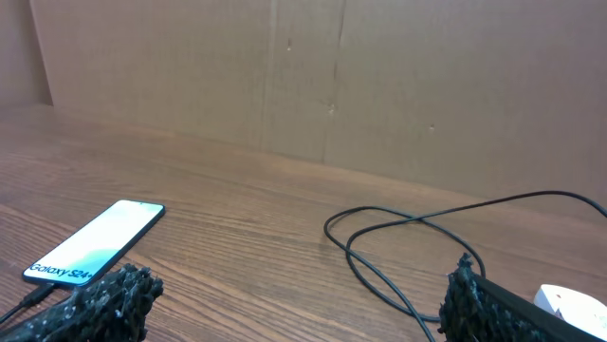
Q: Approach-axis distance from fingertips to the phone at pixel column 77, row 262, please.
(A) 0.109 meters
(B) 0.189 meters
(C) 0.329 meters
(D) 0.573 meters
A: (B)
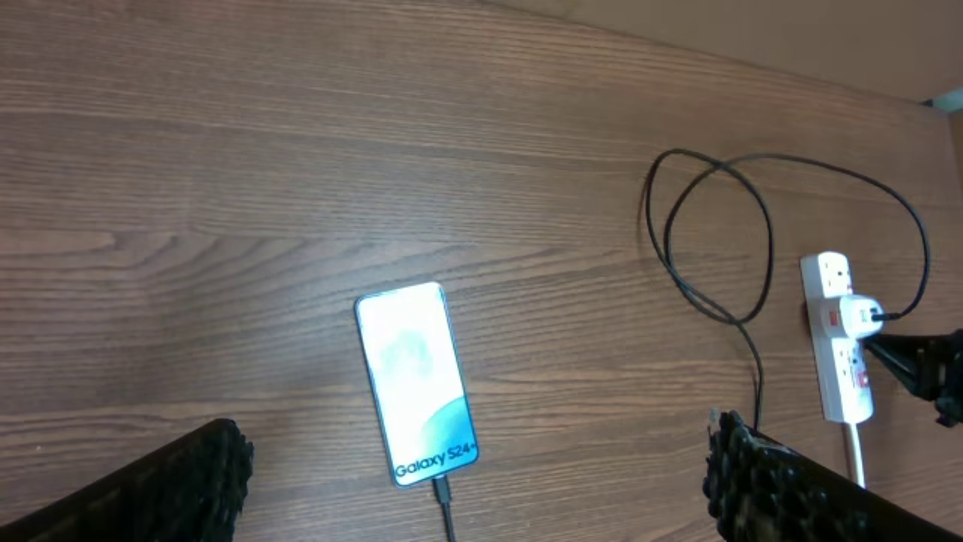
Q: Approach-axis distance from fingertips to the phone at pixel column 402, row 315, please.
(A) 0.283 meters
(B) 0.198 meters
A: (A)
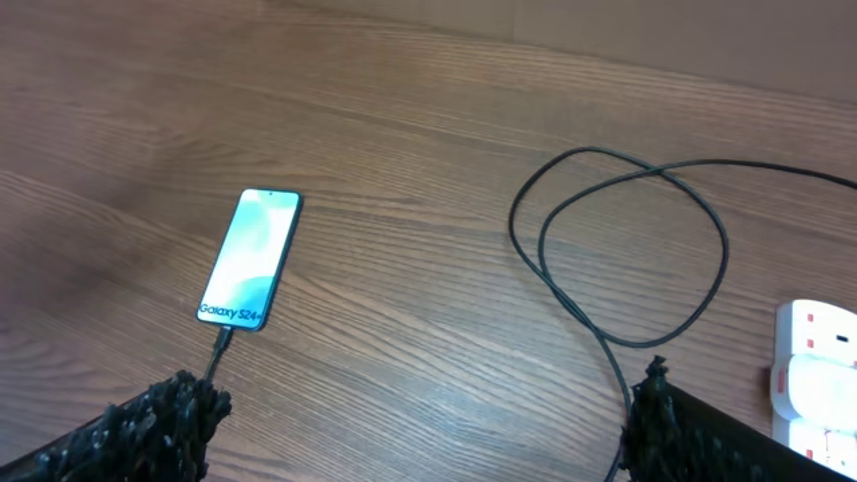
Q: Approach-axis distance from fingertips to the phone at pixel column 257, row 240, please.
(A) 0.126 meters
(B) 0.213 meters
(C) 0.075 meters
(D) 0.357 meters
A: (D)
